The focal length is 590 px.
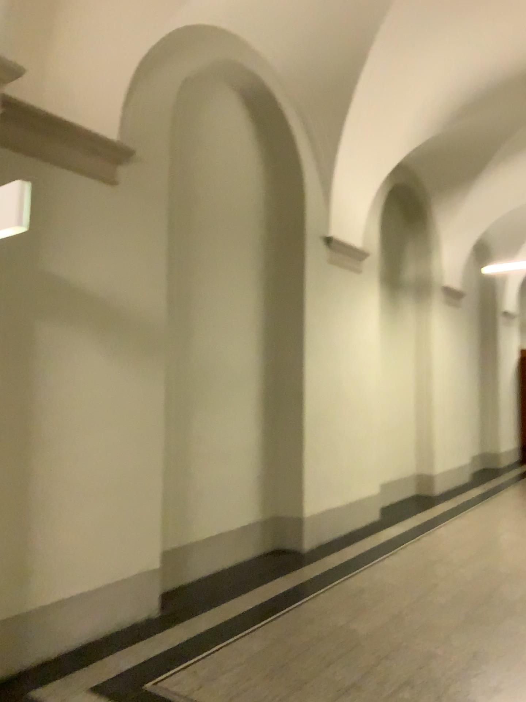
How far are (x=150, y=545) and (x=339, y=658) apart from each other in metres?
1.39

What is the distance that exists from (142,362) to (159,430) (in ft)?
1.62

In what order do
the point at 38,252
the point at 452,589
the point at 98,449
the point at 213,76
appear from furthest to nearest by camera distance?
the point at 213,76 > the point at 452,589 > the point at 98,449 > the point at 38,252

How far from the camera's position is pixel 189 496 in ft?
15.2

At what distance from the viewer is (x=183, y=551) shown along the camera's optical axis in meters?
4.58

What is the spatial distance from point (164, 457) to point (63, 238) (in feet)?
5.95

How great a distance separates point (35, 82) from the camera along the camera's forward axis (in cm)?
331

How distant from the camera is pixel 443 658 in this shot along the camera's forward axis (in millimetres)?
3342

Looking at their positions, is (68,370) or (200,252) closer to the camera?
(68,370)

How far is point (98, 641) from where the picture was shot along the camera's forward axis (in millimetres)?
3494

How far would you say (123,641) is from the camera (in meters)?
3.49

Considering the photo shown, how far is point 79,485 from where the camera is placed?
3492mm

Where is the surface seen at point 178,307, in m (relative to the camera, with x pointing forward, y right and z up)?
(4.66, -0.68, 0.33)

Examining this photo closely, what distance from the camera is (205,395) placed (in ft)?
15.9

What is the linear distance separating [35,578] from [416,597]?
262 centimetres

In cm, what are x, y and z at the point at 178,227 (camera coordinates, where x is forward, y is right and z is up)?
(469, -68, 96)

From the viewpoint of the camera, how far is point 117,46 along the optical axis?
12.3 feet

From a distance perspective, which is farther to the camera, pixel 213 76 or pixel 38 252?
pixel 213 76

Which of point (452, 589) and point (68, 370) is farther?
point (452, 589)

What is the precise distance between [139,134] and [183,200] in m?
0.83

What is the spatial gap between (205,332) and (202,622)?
2176 mm

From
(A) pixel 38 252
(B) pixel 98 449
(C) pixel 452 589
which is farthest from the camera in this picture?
(C) pixel 452 589

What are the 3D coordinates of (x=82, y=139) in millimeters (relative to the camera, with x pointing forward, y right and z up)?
(3535, -1088, 1250)
